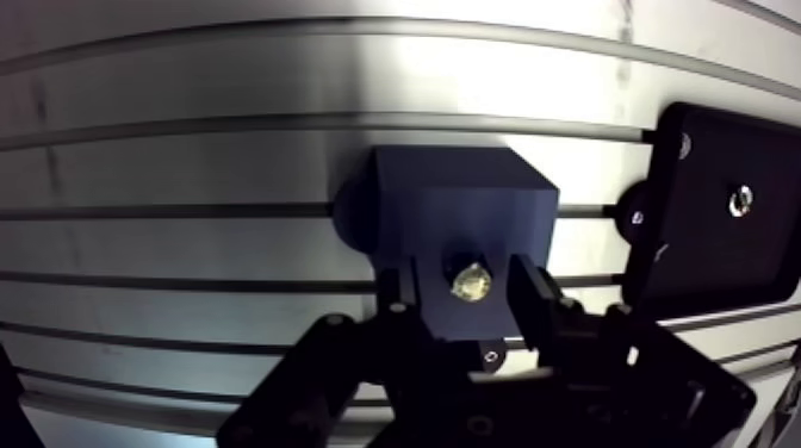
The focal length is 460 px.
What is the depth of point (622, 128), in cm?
24.7
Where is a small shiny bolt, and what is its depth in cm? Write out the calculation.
Location: (471, 284)
Edge pixels: (459, 297), (486, 270)
Size in pixels = √((486 − 459)² + (297 − 270)²) = 38 px
Actual size ≈ 1.5 cm
Distance = focal length × actual size ÷ size in pixels = 460 × 1.5 ÷ 38 = 18.2 cm
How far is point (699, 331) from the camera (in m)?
0.311
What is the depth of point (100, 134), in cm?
23.1
